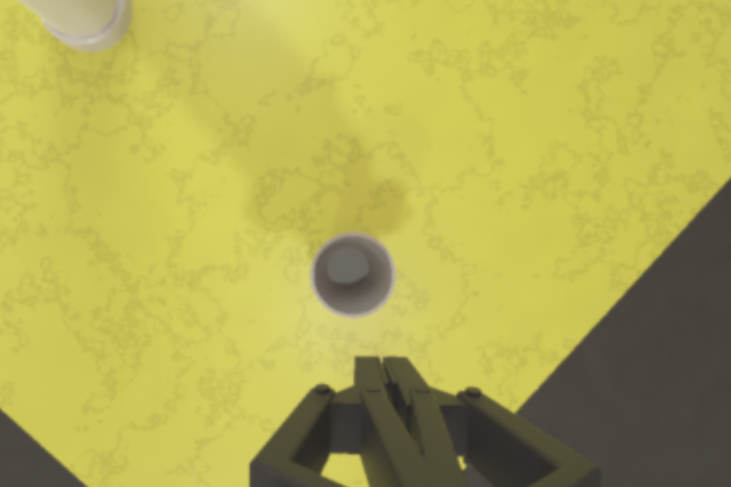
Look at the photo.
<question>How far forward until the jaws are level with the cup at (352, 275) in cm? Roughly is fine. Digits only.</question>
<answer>27</answer>
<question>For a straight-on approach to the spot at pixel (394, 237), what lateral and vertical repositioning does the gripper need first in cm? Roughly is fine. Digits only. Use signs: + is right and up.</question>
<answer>+5, +4</answer>
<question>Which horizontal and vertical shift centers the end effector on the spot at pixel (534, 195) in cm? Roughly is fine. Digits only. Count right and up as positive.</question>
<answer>+19, +9</answer>
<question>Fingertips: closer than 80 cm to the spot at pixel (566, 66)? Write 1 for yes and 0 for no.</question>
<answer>1</answer>
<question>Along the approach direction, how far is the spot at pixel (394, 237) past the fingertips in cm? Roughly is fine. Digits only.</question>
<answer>28</answer>
